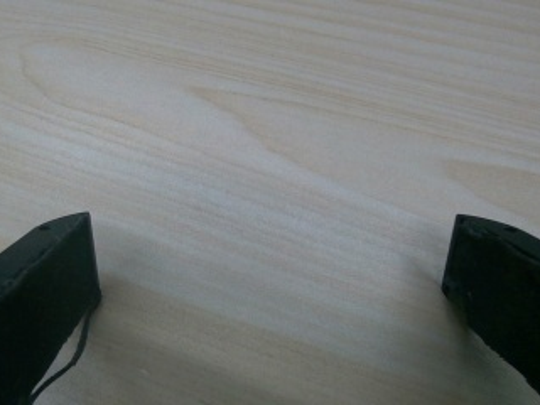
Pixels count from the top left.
Query: Range to pixel (x=505, y=19)? No need to be exact. Write numbers in words.
Result: Sixteen centimetres.
Query: Range to pixel (x=377, y=26)? No need to be exact. Write numbers in words.
Result: Fifteen centimetres.
Query: Range to pixel (x=534, y=107)? No need to be exact. Write numbers in words.
Result: Fourteen centimetres.
Query: Range to pixel (x=442, y=220)? No need to be exact. Write numbers in words.
Result: Eleven centimetres.
Query: Range to pixel (x=475, y=309)? No need to be exact. Write numbers in words.
Result: Eight centimetres.
Query: Range to pixel (x=448, y=201)? No need to be exact. Write numbers in words.
Result: Eleven centimetres.
